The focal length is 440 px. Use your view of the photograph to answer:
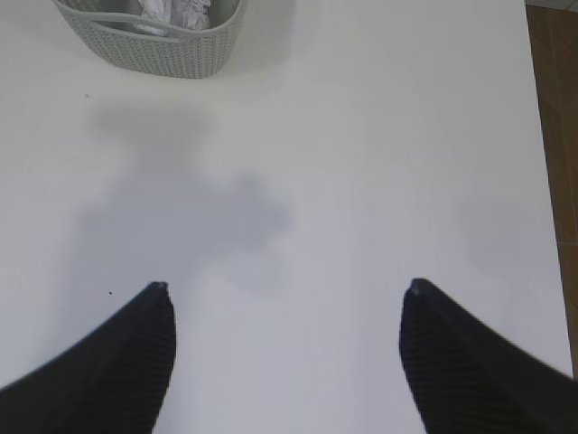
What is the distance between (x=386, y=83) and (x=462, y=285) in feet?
0.691

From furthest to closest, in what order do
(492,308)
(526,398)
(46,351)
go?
(492,308) > (46,351) > (526,398)

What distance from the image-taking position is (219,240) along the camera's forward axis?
1.267 ft

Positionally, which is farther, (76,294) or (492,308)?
(492,308)

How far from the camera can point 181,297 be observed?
0.369 m

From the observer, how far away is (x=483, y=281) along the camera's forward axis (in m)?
0.409

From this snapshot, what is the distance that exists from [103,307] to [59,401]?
319 millimetres

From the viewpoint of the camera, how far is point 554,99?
1.381 meters

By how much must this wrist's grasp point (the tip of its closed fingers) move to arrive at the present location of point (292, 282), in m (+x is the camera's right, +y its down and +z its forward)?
(0.002, 0.046, 0.263)

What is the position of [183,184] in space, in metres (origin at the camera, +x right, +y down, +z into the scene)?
(-0.095, -0.014, 0.396)

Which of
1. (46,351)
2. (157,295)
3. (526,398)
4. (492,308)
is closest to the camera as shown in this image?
(526,398)

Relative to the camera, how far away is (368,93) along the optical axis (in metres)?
0.448

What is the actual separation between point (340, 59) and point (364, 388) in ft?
1.024

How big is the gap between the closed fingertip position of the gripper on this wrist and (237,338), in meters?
0.264

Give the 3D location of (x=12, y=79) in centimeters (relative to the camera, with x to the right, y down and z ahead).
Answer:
(-25.1, -10.9, 40.2)

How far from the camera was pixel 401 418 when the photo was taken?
366mm

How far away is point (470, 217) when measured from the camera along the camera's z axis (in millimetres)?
425

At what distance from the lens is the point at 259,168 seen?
0.410 meters

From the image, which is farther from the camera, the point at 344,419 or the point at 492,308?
the point at 492,308

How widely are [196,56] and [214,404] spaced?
283 millimetres

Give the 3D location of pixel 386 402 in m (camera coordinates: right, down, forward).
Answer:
(0.079, 0.167, 0.368)

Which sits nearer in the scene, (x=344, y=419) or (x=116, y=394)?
(x=116, y=394)

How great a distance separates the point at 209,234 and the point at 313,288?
4.04 inches

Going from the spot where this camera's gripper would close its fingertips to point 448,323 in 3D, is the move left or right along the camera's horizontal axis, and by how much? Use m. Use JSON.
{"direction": "right", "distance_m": 0.034}

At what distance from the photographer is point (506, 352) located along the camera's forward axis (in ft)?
0.268

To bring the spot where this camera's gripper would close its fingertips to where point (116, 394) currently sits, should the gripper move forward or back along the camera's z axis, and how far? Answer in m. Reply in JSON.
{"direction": "back", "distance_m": 0.040}

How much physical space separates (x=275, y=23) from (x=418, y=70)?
0.156 meters
